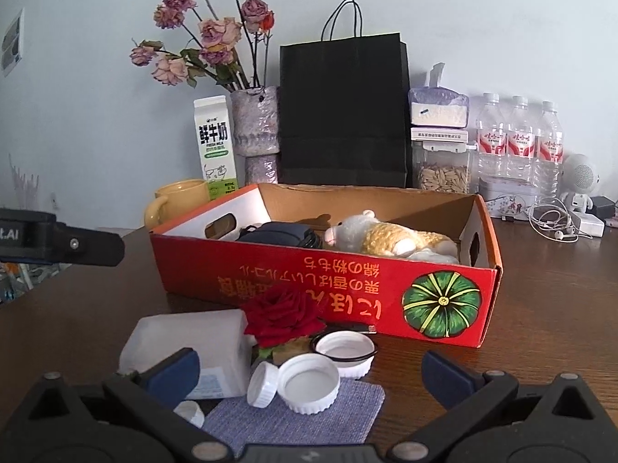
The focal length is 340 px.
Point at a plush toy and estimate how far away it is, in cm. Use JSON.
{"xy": [365, 235], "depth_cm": 31.1}
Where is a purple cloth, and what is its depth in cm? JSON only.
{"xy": [235, 422], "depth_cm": 19.3}
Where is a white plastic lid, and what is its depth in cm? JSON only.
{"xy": [263, 381], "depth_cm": 19.5}
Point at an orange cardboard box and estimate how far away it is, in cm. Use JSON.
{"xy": [408, 299], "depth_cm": 24.7}
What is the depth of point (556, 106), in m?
0.489
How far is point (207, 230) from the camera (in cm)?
42.5
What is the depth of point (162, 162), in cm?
94.7
